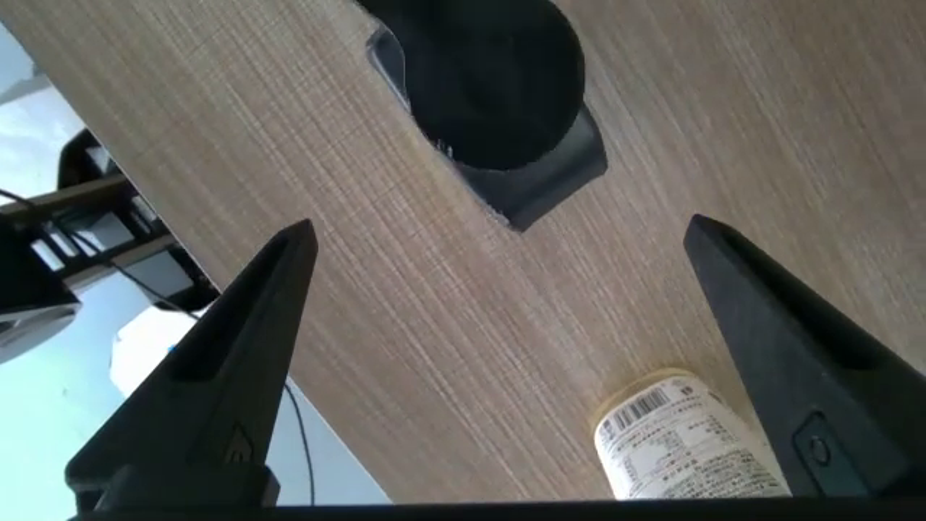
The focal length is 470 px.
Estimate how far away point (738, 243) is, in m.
0.11
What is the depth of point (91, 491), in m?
0.06
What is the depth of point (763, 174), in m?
0.21
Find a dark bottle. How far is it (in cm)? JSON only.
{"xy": [492, 87], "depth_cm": 8.4}
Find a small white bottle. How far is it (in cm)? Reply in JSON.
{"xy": [695, 449], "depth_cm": 17.0}
